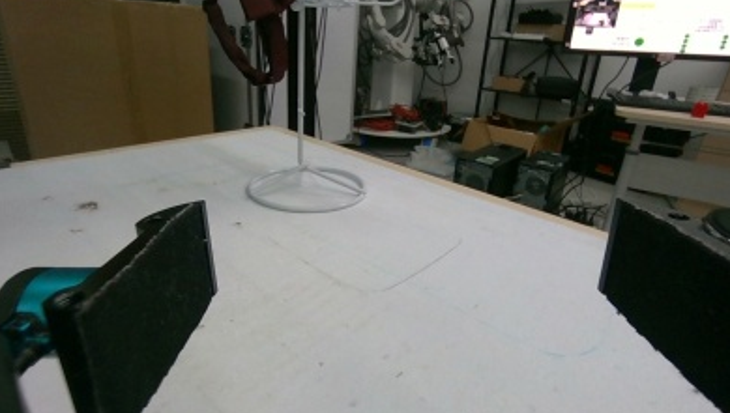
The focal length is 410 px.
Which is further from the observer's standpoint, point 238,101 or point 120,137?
point 238,101

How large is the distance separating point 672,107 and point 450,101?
2.400 meters

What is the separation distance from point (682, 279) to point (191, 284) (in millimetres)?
88

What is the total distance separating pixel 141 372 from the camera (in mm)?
61

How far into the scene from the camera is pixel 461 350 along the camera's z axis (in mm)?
248

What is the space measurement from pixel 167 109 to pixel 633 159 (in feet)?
6.557

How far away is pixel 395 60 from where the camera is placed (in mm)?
3066

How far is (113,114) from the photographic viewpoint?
1.709 metres

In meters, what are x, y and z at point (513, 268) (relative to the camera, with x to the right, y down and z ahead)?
(0.124, 0.051, 0.339)

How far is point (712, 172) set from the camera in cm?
148.1

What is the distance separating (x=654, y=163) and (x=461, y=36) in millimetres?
2159

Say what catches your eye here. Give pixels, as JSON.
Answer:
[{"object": "bow tie", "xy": [255, 12]}]

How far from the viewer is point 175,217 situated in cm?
7.4

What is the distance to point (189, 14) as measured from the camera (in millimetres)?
1784

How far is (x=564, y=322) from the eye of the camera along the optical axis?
0.277 metres

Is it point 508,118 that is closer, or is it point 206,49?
point 206,49

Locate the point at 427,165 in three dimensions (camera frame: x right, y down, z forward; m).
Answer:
(0.432, -0.284, 2.803)

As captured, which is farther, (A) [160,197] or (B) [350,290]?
(A) [160,197]
